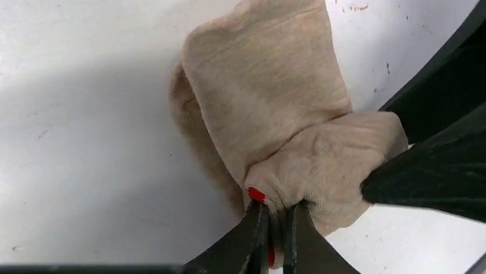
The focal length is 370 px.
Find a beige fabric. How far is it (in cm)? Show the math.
Pixel: (260, 106)
Edge pixels: (222, 17), (350, 223)
Size in the image = √((350 − 222)² + (223 − 17)²) = 243 px
Real size ≈ 9.7 cm
Depth = focal length × real size ÷ size in the image = 370 × 9.7 ÷ 243 = 14.8 cm
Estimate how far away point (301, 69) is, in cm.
15.6
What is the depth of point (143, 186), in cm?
13.5
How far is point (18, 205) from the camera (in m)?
0.11
